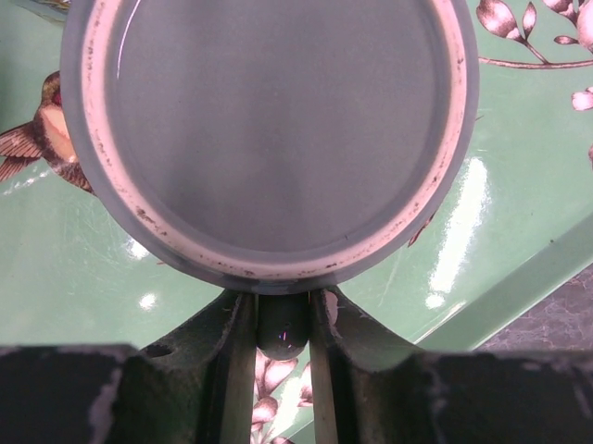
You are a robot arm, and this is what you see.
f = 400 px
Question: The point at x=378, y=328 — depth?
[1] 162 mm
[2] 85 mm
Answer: 2

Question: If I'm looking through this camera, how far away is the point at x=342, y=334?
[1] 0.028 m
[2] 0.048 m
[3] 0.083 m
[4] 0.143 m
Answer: 3

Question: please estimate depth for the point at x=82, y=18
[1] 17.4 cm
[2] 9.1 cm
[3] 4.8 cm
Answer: 2

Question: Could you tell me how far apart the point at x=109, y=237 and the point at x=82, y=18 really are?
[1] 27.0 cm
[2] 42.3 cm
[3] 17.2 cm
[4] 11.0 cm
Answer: 4

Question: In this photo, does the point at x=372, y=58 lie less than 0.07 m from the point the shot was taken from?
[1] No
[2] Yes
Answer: 1

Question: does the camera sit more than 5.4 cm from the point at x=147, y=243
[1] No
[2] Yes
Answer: 2

